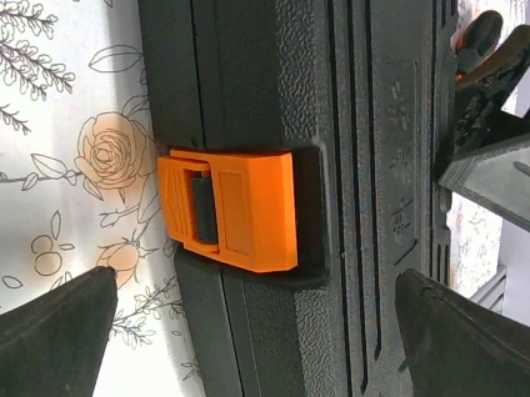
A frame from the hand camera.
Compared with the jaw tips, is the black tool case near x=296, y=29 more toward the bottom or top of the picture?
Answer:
The black tool case near x=296, y=29 is closer to the top edge than the jaw tips.
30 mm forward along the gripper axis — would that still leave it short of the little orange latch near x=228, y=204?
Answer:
nope
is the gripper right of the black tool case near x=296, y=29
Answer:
nope
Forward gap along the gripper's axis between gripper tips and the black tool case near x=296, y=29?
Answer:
The black tool case near x=296, y=29: 4.2 cm.
